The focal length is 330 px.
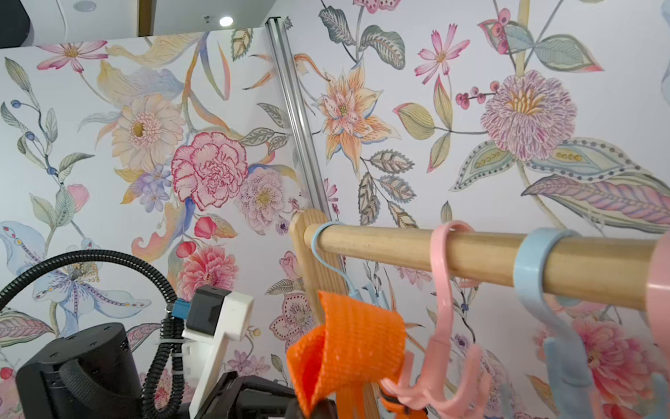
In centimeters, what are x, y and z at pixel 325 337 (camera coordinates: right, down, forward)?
(-0.3, 3.2, 8.6)

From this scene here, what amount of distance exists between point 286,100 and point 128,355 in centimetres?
63.4

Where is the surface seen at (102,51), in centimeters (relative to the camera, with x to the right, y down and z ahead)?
(-42.5, -26.6, 58.6)

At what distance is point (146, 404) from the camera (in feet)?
0.760

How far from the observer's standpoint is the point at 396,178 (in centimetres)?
60.2

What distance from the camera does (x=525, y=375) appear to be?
1.627 feet

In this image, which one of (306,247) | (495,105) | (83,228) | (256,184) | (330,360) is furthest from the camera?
(256,184)

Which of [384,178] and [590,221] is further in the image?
[384,178]

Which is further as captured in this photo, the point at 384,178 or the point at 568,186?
the point at 384,178

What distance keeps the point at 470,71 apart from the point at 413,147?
0.136 m

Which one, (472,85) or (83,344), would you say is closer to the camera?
(83,344)

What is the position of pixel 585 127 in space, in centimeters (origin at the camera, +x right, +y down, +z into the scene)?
(25.2, -7.6, 36.8)

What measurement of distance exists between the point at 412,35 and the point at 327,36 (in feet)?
0.678

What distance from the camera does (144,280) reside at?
61.4 cm

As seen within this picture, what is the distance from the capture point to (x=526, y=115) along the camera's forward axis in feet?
1.343

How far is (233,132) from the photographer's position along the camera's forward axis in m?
0.714

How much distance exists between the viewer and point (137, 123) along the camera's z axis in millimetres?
615

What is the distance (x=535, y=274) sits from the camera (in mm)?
168

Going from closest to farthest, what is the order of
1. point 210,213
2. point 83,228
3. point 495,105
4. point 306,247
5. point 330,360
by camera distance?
point 330,360, point 306,247, point 495,105, point 83,228, point 210,213

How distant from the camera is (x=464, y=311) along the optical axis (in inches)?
21.98

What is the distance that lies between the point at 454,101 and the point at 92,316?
27.34 inches

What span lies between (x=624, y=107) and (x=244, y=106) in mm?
619

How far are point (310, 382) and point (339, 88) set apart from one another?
629 millimetres
